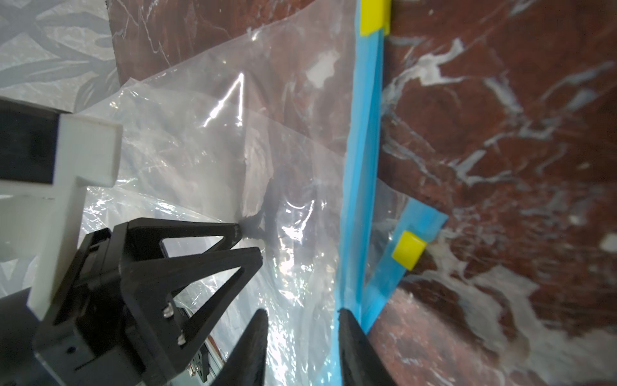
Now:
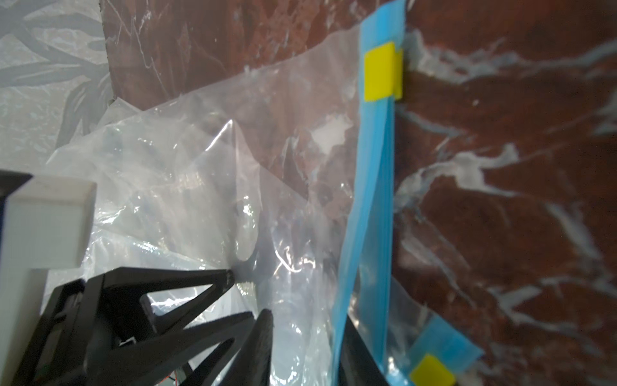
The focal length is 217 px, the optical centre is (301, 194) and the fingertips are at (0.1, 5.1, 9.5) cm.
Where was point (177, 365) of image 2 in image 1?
[197, 277]
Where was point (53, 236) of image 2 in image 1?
[96, 152]
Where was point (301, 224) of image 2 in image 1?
[301, 160]
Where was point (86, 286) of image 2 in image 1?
[113, 233]
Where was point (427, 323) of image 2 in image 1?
[404, 207]
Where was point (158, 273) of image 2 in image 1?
[175, 222]
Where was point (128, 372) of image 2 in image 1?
[156, 272]
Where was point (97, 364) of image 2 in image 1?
[129, 267]
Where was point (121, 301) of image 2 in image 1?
[142, 244]
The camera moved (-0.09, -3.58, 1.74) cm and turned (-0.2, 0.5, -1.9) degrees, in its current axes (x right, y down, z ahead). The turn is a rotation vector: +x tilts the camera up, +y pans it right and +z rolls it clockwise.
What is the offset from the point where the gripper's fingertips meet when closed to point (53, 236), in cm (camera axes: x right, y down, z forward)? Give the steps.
Same point in image 1: (96, 152)
Lens distortion: small
With the camera's turn undone = (96, 152) rotated by (0.2, -0.5, 1.9) degrees = (94, 144)
Shift in y = 144 − 236 = -92 px
Pixels from centre = 144 − 194 = -50 px
Depth = (focal length × move down − pixels from centre × move ahead) ÷ shift = (217 × (-3.58) − (-50) × 1.74) ÷ (-92) = (-776.86 − (-87)) ÷ (-92) = -689.86 ÷ (-92) = 7.5 cm
Right of the camera = (x − centre x) × depth ÷ focal length = (53 − 301) × 7.5 ÷ 217 = -8.6 cm
Down from the camera = (y − centre y) × depth ÷ focal length = (236 − 194) × 7.5 ÷ 217 = 1.5 cm
From the fingertips = (right, down, depth) − fingertips = (-8.6, 1.5, 7.5) − (0.1, 5.1, 9.5) = (-8.7, -3.6, -2.0) cm
Between the fingers? no
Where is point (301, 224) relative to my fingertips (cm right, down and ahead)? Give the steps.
Same point in image 1: (301, 160)
Lens distortion: small, but non-square pixels can throw off triangulation
Depth by eye ≈ 11.8 cm
Right of the camera = (x − centre x) × depth ÷ focal length = (301 − 301) × 11.8 ÷ 217 = 0.0 cm
Down from the camera = (y − centre y) × depth ÷ focal length = (224 − 194) × 11.8 ÷ 217 = 1.6 cm
From the fingertips = (right, down, depth) − fingertips = (0.0, 1.6, 11.8) − (0.1, 5.1, 9.5) = (-0.1, -3.5, 2.3) cm
Between the fingers? no
